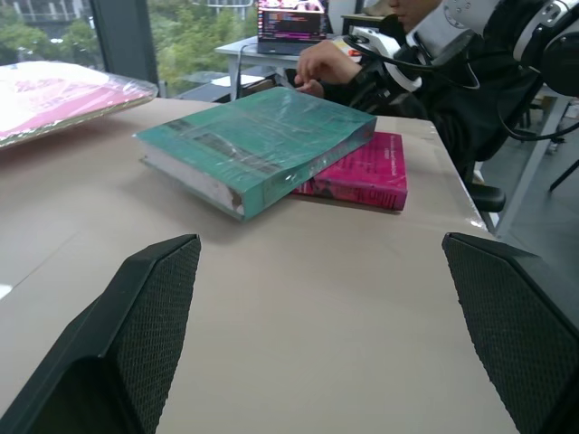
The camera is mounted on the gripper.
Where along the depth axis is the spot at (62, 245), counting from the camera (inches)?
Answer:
11.7 in
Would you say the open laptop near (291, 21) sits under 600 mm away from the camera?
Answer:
no
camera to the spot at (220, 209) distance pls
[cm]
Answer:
33.3 cm
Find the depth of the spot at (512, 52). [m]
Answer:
0.352 m
